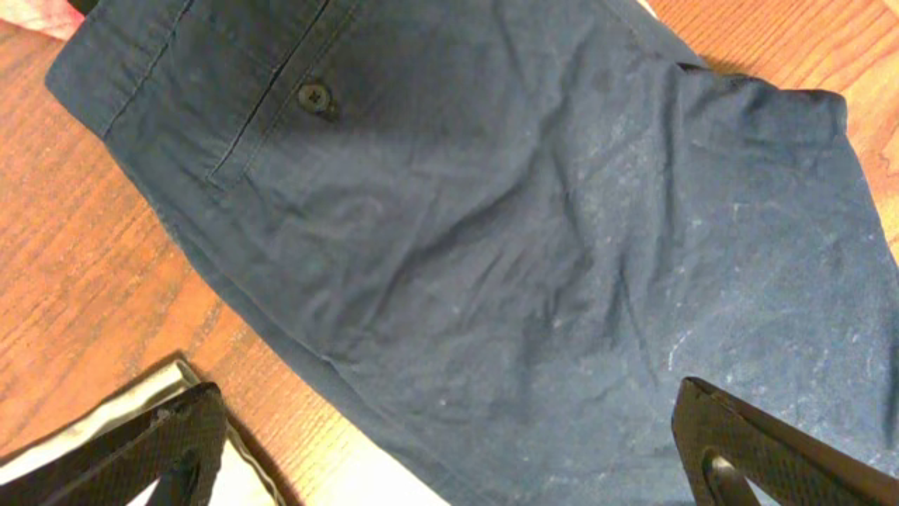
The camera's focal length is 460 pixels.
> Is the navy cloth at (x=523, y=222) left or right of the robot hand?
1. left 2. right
2. right
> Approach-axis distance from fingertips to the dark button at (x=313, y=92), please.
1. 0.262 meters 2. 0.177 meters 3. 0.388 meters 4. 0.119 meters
2. 0.177 meters
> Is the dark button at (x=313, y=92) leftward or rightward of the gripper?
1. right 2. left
2. left
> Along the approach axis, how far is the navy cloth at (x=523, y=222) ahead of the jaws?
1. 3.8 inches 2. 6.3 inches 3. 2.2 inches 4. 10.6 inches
2. 6.3 inches
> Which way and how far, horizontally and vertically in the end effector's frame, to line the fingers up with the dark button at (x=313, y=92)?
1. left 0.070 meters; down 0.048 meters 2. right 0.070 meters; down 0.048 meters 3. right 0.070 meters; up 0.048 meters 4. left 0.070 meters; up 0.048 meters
4. left 0.070 meters; up 0.048 meters
